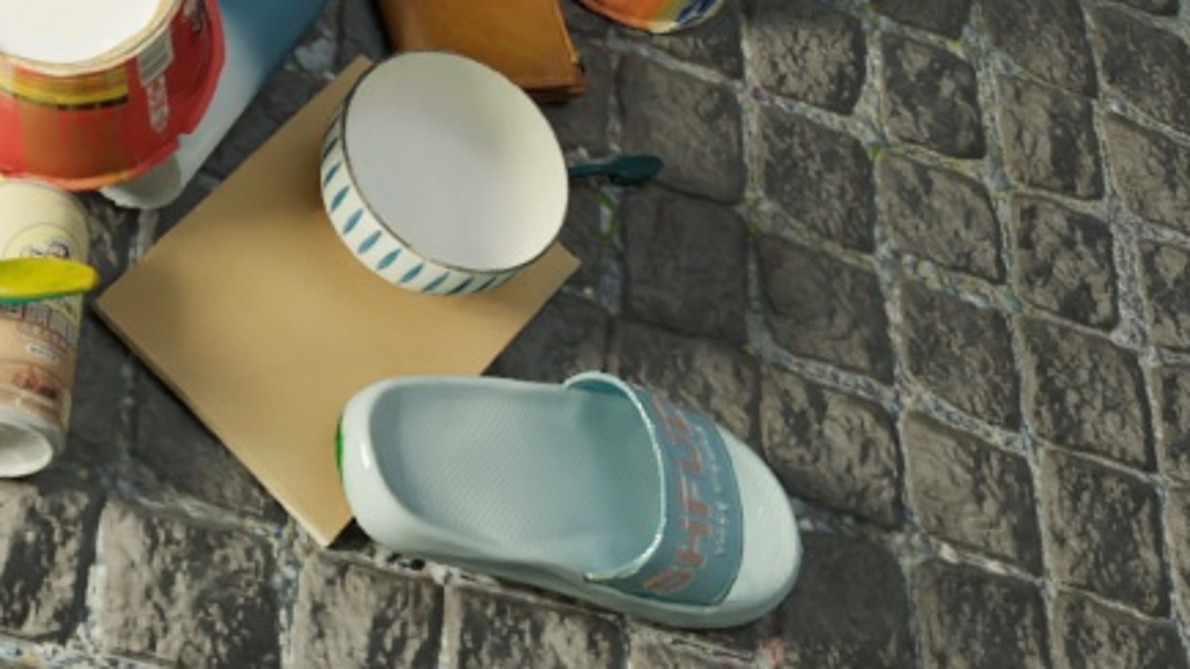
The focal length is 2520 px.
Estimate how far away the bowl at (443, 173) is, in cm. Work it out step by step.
Endpoints: (317, 173), (568, 173)
Physical size ≈ 11.6 cm
Size in the image = 568 − 317 = 251 px
Distance = focal length × physical size / size in the image = 2520 × 11.6 / 251 = 116.5 cm
